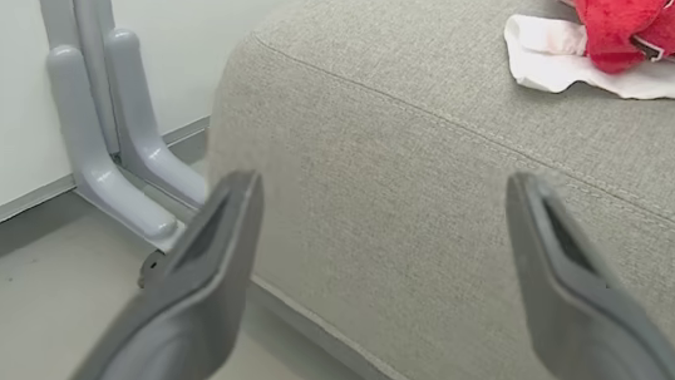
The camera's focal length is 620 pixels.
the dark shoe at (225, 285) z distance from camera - dark shoe not visible
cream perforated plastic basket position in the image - not in view
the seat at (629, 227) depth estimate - 330 mm
